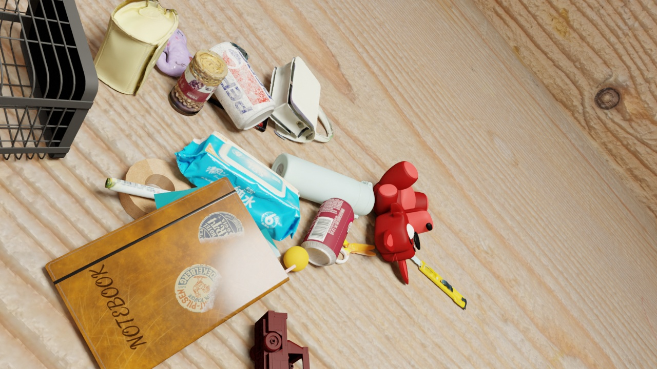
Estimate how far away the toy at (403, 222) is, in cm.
91.7
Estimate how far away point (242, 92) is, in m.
0.769
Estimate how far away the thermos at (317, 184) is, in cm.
86.3
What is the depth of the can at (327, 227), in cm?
80.1
